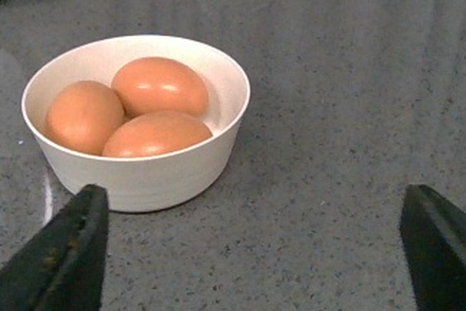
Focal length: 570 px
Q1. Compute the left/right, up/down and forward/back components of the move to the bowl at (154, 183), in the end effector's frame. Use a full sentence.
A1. The TCP reaches the bowl at (154, 183) after a tool-frame translation of 1.1 inches left, 4.2 inches down and 5.0 inches forward.

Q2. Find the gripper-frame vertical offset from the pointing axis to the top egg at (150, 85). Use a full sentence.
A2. The up/down move of the end effector in its own frame that lines it up with the top egg at (150, 85) is 3.7 inches down.

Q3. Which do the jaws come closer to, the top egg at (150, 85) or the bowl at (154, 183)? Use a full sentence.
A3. Considering the top egg at (150, 85) and the bowl, the one nearest the gripper tips turns out to be the bowl.

